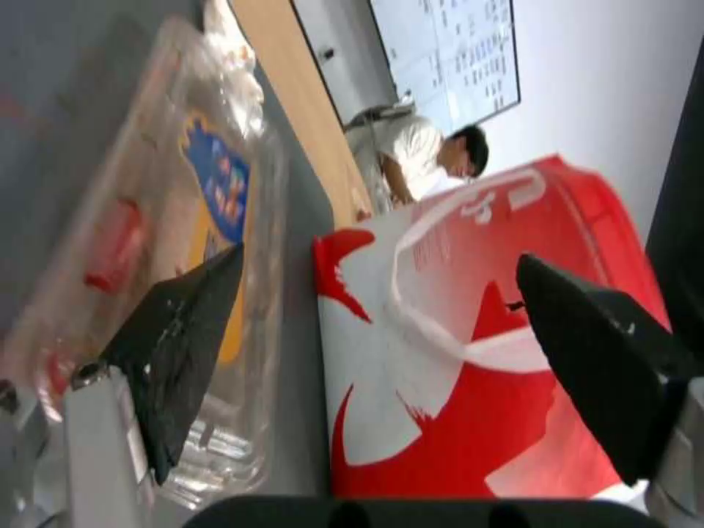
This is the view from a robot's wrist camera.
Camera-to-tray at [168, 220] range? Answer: Approximately 22.3 centimeters.
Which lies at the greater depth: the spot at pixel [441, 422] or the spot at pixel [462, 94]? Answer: The spot at pixel [462, 94].
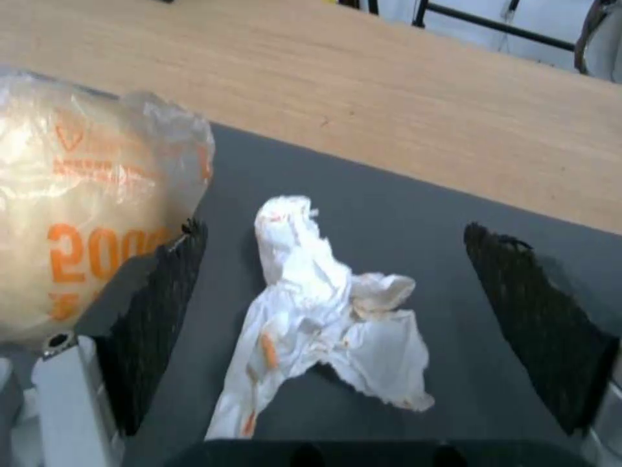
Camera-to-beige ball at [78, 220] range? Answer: Approximately 10.4 centimeters.
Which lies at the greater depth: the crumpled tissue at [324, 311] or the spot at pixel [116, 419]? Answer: The crumpled tissue at [324, 311].
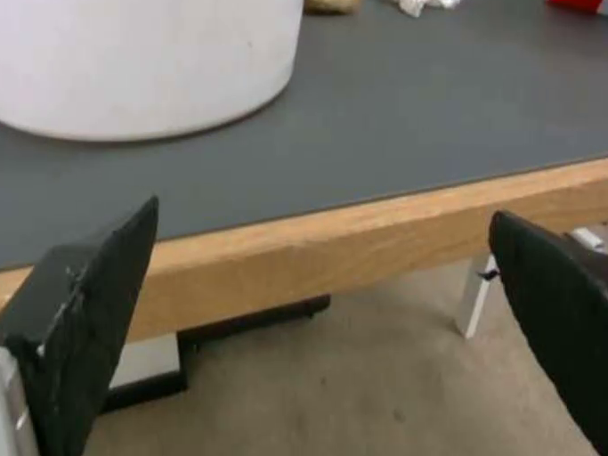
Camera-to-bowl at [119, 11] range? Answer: Approximately 16.9 centimeters.
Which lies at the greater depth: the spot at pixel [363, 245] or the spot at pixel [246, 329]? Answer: The spot at pixel [246, 329].
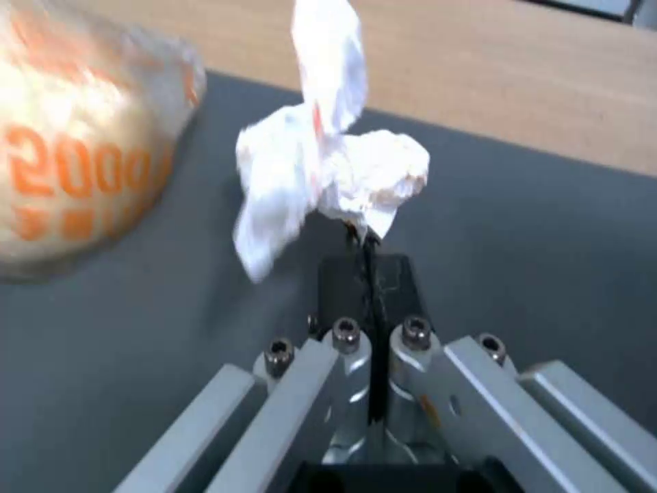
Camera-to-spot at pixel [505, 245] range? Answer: Approximately 15.6 centimeters.
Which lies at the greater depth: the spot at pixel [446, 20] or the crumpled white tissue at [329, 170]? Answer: The spot at pixel [446, 20].
